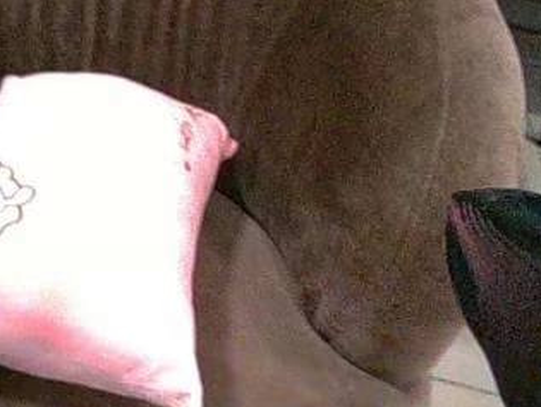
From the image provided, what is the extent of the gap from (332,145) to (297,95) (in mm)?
73

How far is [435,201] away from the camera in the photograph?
21.91 inches

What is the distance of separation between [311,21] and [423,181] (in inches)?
8.24

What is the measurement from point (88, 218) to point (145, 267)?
0.174 ft

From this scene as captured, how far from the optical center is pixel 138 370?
0.437 meters

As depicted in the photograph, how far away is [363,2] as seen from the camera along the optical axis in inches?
25.37

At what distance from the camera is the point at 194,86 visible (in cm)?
73.5

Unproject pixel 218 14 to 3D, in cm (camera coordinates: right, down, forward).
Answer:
(-5.4, -19.7, 71.3)

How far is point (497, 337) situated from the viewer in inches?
3.84

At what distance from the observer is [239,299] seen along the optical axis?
663mm

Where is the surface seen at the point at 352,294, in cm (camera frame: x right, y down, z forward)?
(6.6, 7.5, 60.4)

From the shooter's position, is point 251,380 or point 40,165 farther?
point 251,380

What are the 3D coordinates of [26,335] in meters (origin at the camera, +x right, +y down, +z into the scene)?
(-0.155, 0.084, 0.431)

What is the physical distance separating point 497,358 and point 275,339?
1.795 feet

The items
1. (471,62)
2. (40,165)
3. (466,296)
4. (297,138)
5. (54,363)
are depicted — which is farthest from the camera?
(297,138)

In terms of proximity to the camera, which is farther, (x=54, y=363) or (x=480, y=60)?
(x=480, y=60)

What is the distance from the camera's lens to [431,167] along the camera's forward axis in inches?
22.10

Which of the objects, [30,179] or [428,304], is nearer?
[30,179]

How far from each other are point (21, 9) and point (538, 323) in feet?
2.441

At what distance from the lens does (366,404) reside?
23.81 inches

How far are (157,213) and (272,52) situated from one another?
0.253 metres

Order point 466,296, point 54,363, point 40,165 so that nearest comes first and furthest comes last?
point 466,296 < point 54,363 < point 40,165

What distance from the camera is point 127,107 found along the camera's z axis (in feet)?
2.045
